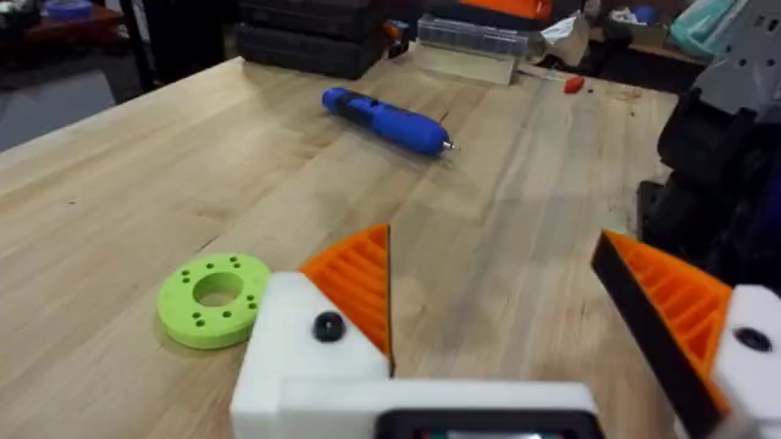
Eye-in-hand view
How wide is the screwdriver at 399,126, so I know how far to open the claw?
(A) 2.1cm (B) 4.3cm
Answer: B
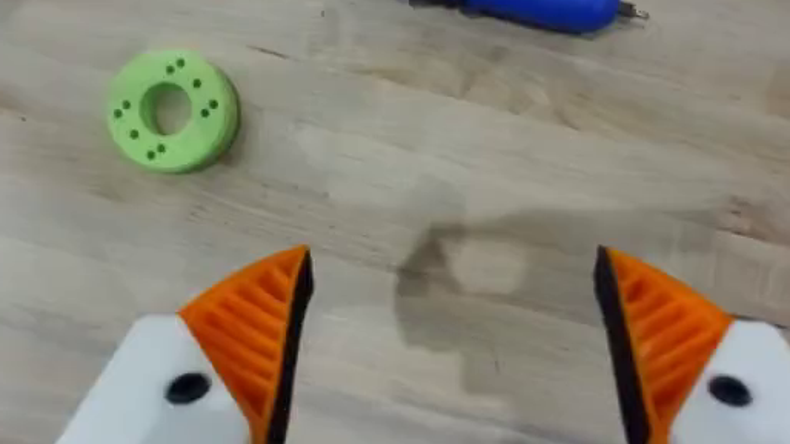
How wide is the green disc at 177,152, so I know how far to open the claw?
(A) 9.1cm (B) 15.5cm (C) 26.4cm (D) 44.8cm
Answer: A
